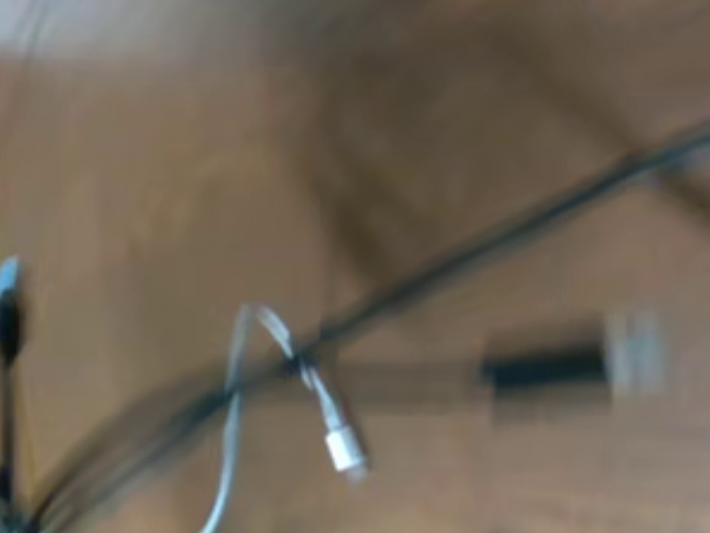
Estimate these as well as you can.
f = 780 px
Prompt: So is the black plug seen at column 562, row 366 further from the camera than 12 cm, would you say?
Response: Yes.

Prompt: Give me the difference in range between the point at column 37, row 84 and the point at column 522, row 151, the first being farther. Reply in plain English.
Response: Around 49.1 cm deeper.

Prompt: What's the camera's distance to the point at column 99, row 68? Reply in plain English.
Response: Close to 58.6 cm.

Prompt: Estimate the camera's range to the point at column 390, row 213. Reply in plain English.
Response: I'd say 30.9 cm.

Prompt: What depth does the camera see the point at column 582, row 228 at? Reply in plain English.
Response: Roughly 23.1 cm.

